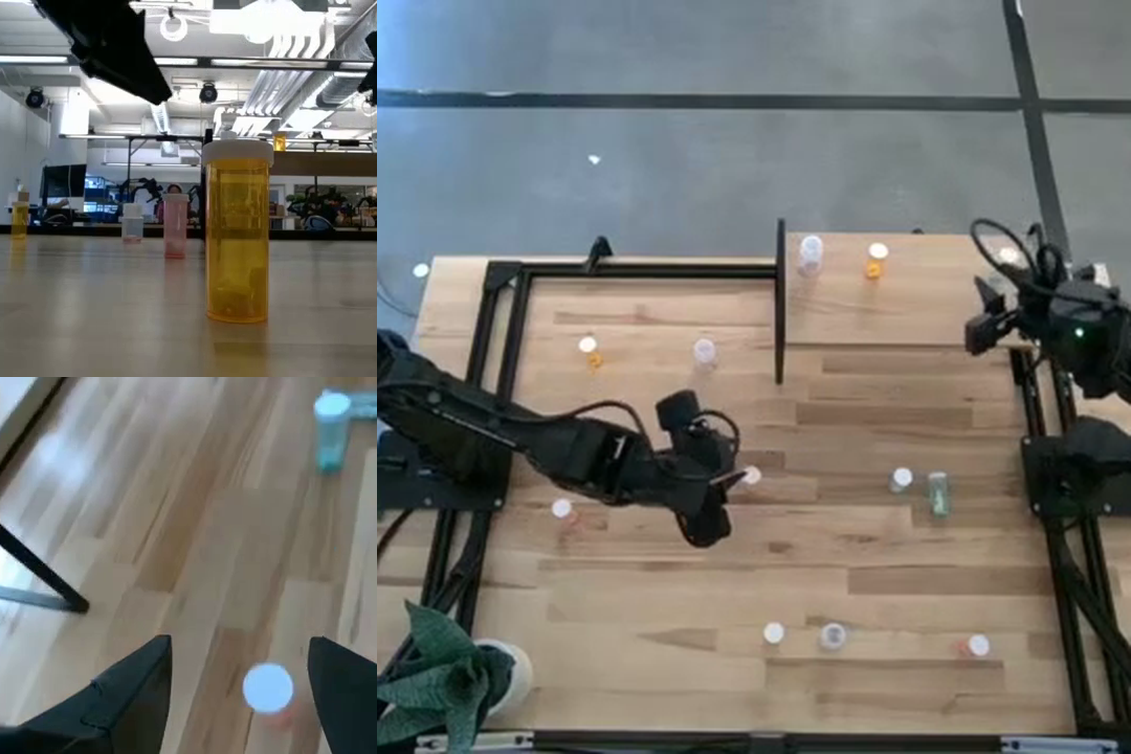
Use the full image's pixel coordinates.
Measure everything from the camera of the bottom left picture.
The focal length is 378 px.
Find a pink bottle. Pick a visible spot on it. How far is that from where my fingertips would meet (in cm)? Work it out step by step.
Where the fingertips would meet: at (248, 656), depth ≈ 11.0 cm
Pink bottle: at (268, 691), depth ≈ 19.6 cm
Ahead = object depth - fingertip depth = 19.6 - 11.0 = 8.6 cm
Right of the fingertips ≈ 1.8 cm
Down from the fingertips ≈ 3.4 cm
Total distance = sqrt(ahead^2 + right^2 + down^2) = sqrt(8.6^2 + 1.8^2 + 3.4^2) = 9.4 cm
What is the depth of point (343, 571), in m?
0.29
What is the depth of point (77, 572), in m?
0.35
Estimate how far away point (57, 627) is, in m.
0.33
